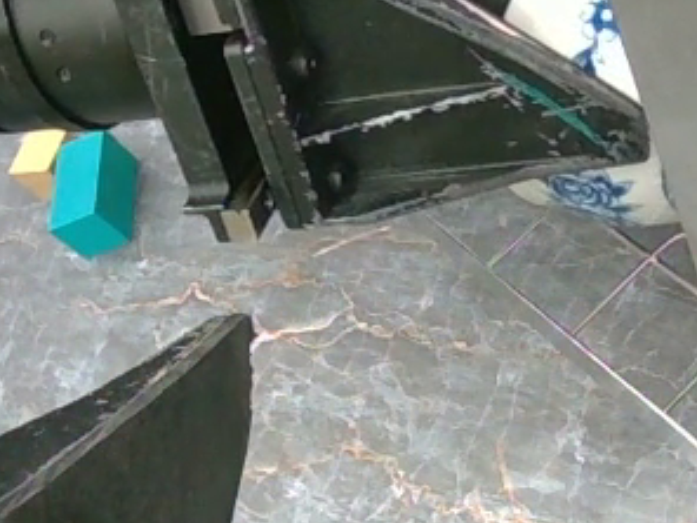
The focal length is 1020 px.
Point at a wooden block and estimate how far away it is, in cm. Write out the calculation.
Pixel: (95, 163)
Opposite edges: (55, 190), (134, 198)
Size in the image = √((134 - 55)² + (198 - 190)²) = 79 px
True size ≈ 3.3 cm
Depth = focal length · true size / size in the image = 1020 · 3.3 / 79 = 42.6 cm
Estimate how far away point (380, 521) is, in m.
0.335
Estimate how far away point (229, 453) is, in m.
0.133
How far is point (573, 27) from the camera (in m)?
0.234
